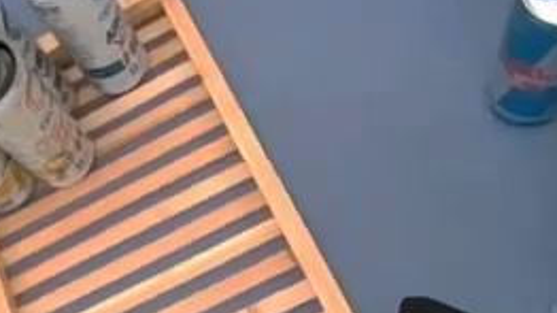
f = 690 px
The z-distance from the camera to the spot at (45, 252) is fifty-six centimetres.
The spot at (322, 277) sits fifty-one centimetres from the camera.
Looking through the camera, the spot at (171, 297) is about fifty-three centimetres away.
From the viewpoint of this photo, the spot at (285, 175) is fifty-six centimetres away.
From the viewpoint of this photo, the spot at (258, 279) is fifty-three centimetres away.
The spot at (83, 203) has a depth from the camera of fifty-seven centimetres.
